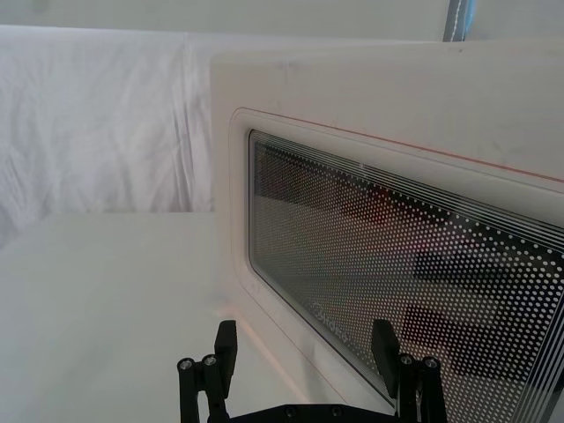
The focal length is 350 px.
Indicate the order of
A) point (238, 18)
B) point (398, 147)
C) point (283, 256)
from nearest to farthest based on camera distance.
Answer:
point (398, 147)
point (283, 256)
point (238, 18)

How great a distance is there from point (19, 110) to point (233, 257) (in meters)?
0.538

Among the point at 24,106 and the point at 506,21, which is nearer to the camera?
the point at 24,106

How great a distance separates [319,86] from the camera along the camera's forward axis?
0.626 feet

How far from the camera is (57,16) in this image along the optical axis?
2.532ft

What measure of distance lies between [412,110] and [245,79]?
145 mm

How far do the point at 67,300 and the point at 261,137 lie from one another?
30.1 cm

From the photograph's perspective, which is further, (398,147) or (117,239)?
(117,239)

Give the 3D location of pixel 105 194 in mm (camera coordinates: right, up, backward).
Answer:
(-344, 35, -667)

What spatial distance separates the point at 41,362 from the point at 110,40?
20.10 inches

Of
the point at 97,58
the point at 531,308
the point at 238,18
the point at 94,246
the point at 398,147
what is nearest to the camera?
the point at 531,308

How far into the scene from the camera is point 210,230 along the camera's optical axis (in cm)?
55.9

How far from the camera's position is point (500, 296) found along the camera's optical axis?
154mm

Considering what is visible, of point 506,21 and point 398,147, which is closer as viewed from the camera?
point 398,147

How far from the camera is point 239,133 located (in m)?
0.278

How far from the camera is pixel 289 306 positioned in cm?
27.3

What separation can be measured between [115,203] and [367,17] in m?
0.723

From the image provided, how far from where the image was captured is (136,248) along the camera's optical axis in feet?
1.633

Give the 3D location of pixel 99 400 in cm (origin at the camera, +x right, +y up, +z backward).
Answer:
(-14.6, -14.8, -27.3)

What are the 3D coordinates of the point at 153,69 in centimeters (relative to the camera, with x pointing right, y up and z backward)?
(-22.6, 24.8, -60.1)

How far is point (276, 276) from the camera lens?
0.285 metres

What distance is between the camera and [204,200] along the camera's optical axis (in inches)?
27.10

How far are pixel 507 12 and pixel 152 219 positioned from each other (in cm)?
97.5
